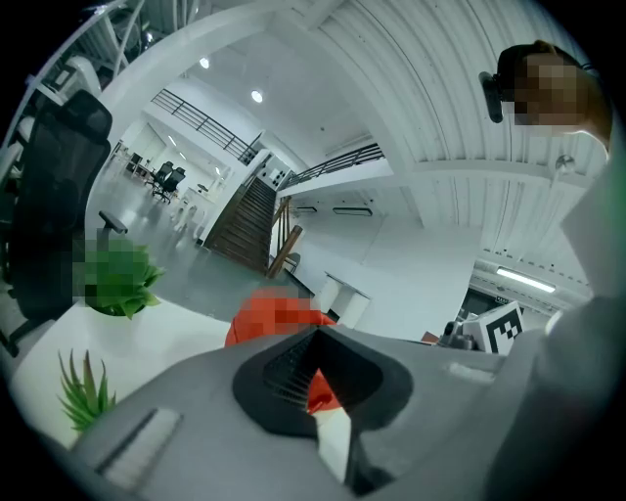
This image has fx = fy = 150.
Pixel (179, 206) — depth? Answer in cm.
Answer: About 209.8 cm
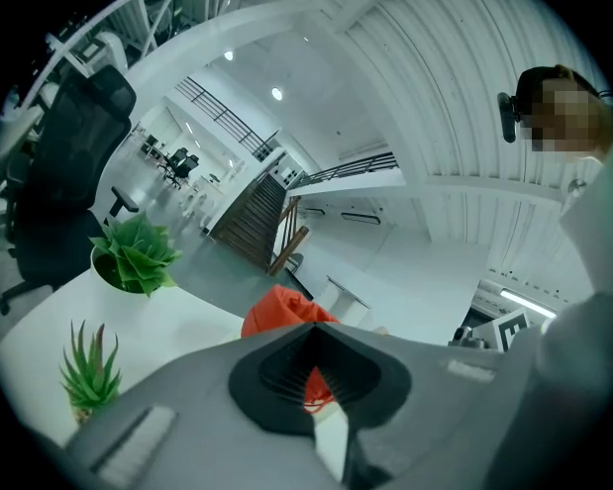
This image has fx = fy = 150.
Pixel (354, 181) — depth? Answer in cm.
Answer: About 269.0 cm
